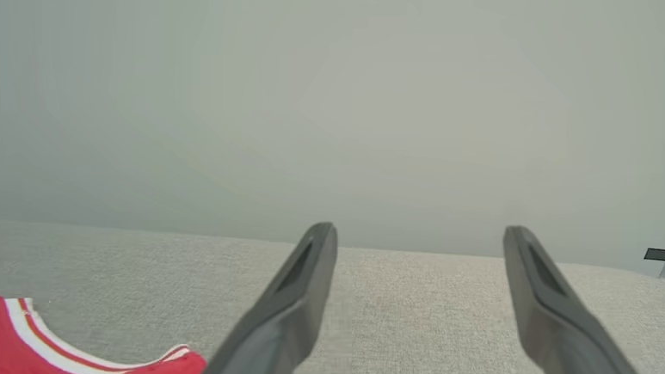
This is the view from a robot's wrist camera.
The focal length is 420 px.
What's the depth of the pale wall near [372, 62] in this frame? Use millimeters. Somewhere near 530 millimeters.
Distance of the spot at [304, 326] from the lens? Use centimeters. It's roughly 8.6 centimeters from the lens.
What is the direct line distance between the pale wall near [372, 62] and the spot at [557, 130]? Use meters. I'd say 0.254 meters.
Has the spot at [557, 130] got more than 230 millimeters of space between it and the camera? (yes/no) Yes.
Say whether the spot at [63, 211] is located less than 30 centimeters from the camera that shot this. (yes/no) No.
